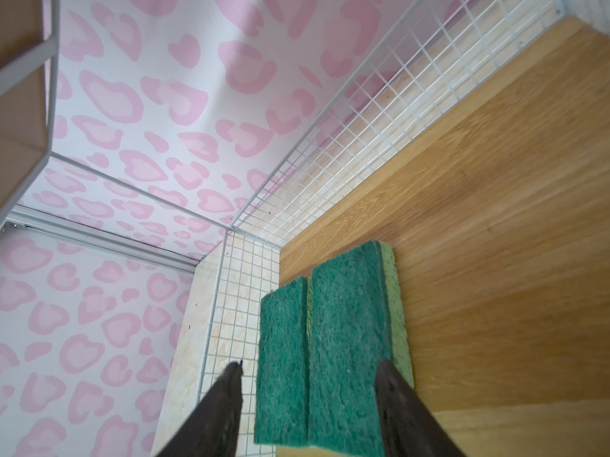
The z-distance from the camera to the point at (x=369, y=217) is 215 mm.
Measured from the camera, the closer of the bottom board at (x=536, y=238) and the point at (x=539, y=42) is the bottom board at (x=536, y=238).
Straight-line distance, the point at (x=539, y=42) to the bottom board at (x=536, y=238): 117 mm.
